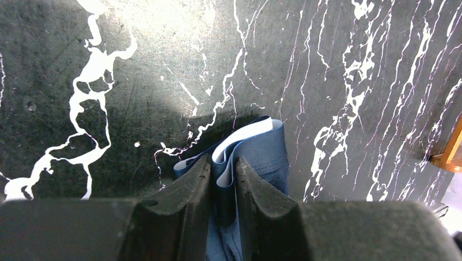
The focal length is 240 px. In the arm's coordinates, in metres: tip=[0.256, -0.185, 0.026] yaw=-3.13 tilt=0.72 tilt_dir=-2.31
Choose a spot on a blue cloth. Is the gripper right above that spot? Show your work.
Blue cloth: at (260, 149)
Going straight down, the gripper lands at: (222, 160)
Gap right in the image ~ 0.023 m
Gap up in the image ~ 0.006 m
Image right, in the arm's axes = (cos(yaw), sin(yaw)) = (cos(-3.13), sin(-3.13)) = (-1.000, -0.012)
Image up, in the arm's axes = (-sin(yaw), cos(yaw)) = (0.012, -1.000)
Move = gap right * image right + gap up * image up = 0.023 * (-1.000, -0.012) + 0.006 * (0.012, -1.000) = (-0.023, -0.006) m
Target = tip + move = (0.256, -0.185) + (-0.023, -0.006) = (0.233, -0.191) m
Length of the move = sqrt((-0.023)**2 + (-0.006)**2) = 0.024 m
Lined up (within 0.02 m)? 0.024 >= 0.02, so no
